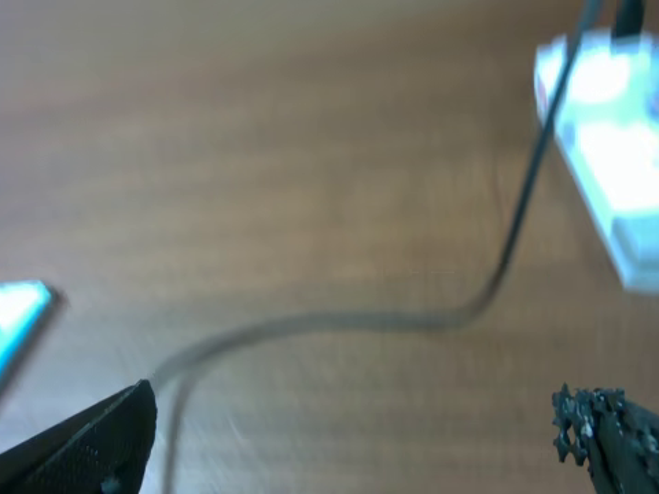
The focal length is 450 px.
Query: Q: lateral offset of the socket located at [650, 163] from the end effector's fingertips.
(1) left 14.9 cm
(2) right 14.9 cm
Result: (2)
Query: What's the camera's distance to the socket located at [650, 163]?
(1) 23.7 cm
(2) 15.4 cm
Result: (1)
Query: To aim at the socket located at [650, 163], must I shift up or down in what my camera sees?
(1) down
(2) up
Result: (2)
